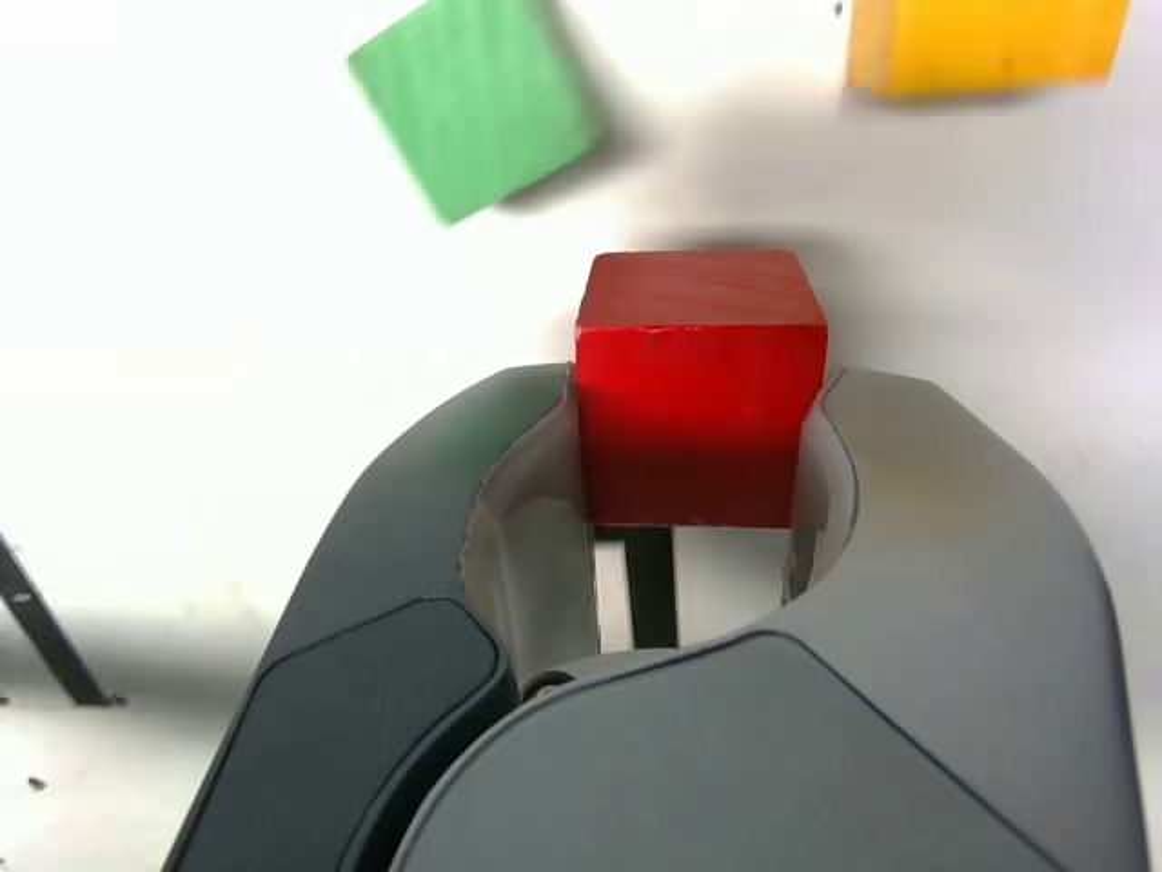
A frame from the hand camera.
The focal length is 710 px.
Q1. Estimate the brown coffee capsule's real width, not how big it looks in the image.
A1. I can't see the brown coffee capsule here.

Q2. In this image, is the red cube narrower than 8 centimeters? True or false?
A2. true

